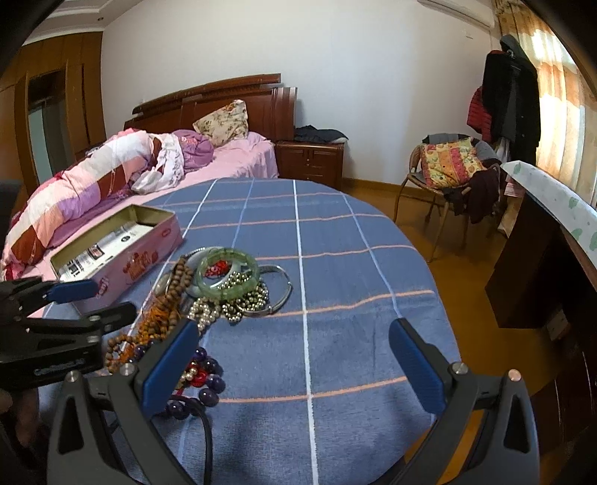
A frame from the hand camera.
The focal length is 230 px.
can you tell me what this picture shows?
a gripper reaches over a blue cloth with a pile of beaded jewelry, bangles and an open pink box on it, in a bedroom with a bed, a nightstand and a chair.
Which of the spot at pixel (358, 139) and the rectangular tin at (123, 254) is at the front, depth-wise?
The rectangular tin at (123, 254).
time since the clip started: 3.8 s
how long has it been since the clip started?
it's been 3.8 seconds since the clip started.
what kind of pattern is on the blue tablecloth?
white and orange crossing lines
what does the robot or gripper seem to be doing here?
sorting or picking up jewelry
